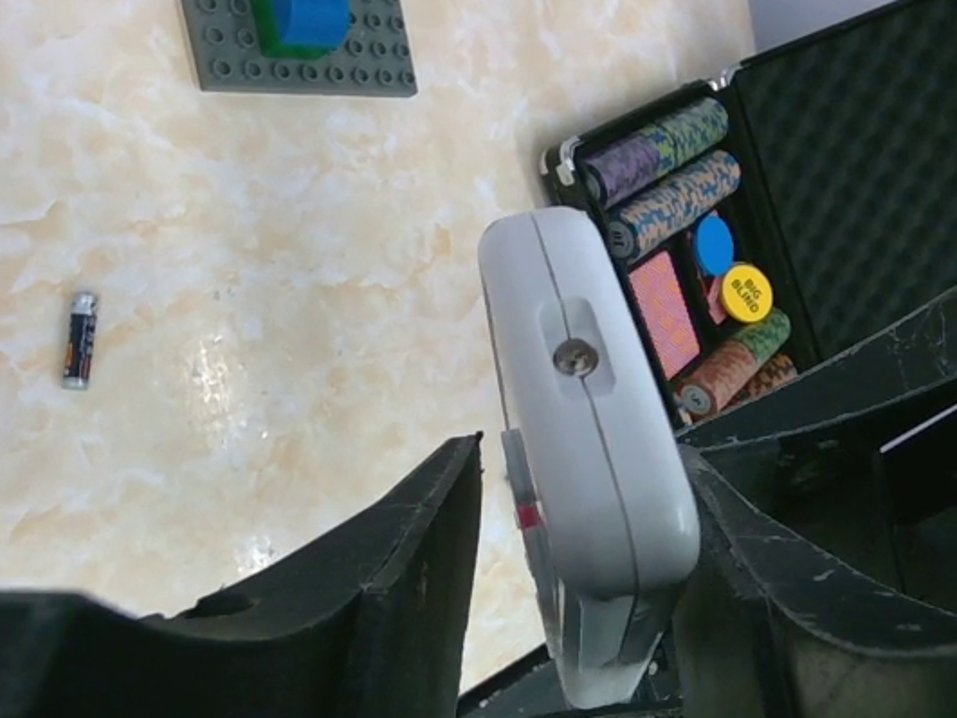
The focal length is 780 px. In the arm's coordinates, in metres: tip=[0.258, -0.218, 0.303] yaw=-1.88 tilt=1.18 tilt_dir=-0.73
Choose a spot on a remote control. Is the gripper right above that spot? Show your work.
Remote control: pixel (590, 415)
Where the gripper would land: (120, 466)
Offset right in the picture ≈ -0.025 m, ignoring height (the point only appears right of the landing spot because of the viewpoint)
Offset up in the picture ≈ 0.007 m
Picture right, in the arm's axes = (cos(yaw), sin(yaw)) = (cos(-1.88), sin(-1.88)) = (-0.304, -0.953)
Picture up, in the arm's axes = (-sin(yaw), cos(yaw)) = (0.953, -0.304)
Move = offset right × picture right + offset up × picture up = -0.025 × (-0.304, -0.953) + 0.007 × (0.953, -0.304) = (0.014, 0.022) m
Goal = tip + move = (0.258, -0.218) + (0.014, 0.022) = (0.272, -0.196) m
Distance to move = √(0.014² + 0.022²) = 0.026 m
Lined up (within 0.02 m)? 0.026 ≥ 0.02, so no
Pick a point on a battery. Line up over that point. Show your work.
Battery: pixel (82, 338)
Where the gripper would land: (120, 466)
Offset right in the picture ≈ -0.022 m
Offset up in the picture ≈ 0.056 m
Picture right, in the arm's axes = (cos(yaw), sin(yaw)) = (cos(-1.88), sin(-1.88)) = (-0.304, -0.953)
Picture up, in the arm's axes = (-sin(yaw), cos(yaw)) = (0.953, -0.304)
Move = offset right × picture right + offset up × picture up = -0.022 × (-0.304, -0.953) + 0.056 × (0.953, -0.304) = (0.060, 0.004) m
Goal = tip + move = (0.258, -0.218) + (0.060, 0.004) = (0.318, -0.214) m
Distance to move = √(0.060² + 0.004²) = 0.060 m
Lined up before the move (within 0.02 m)? 0.060 ≥ 0.02, so no
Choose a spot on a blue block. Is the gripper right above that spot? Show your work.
Blue block: pixel (292, 9)
Where the gripper would land: (120, 466)
Offset right in the picture ≈ 0.045 m
Offset up in the picture ≈ 0.221 m
Picture right, in the arm's axes = (cos(yaw), sin(yaw)) = (cos(-1.88), sin(-1.88)) = (-0.304, -0.953)
Picture up, in the arm's axes = (-sin(yaw), cos(yaw)) = (0.953, -0.304)
Move = offset right × picture right + offset up × picture up = 0.045 × (-0.304, -0.953) + 0.221 × (0.953, -0.304) = (0.197, -0.110) m
Goal = tip + move = (0.258, -0.218) + (0.197, -0.110) = (0.455, -0.328) m
Distance to move = √(0.197² + (-0.110)²) = 0.226 m
Lined up (within 0.02 m)? 0.226 ≥ 0.02, so no
